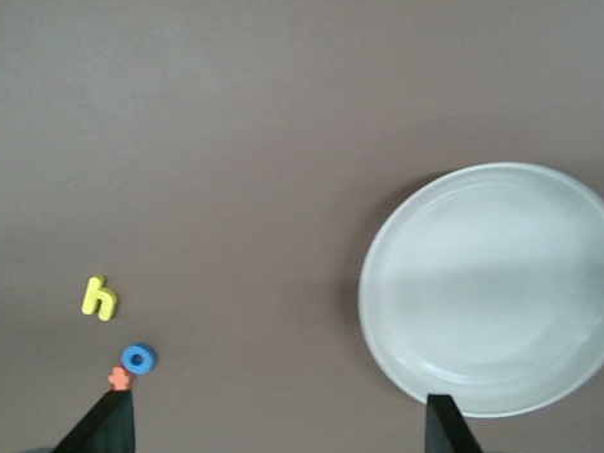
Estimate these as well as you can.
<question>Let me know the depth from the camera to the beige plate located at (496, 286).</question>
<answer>38.1 centimetres</answer>
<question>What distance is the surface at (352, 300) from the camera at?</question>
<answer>39.7 centimetres</answer>
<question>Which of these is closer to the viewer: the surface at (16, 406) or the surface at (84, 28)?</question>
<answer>the surface at (84, 28)</answer>
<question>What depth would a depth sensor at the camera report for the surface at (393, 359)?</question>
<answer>38.8 centimetres</answer>
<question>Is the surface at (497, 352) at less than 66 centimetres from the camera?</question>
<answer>yep</answer>
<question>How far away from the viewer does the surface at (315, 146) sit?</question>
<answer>37.3 centimetres</answer>
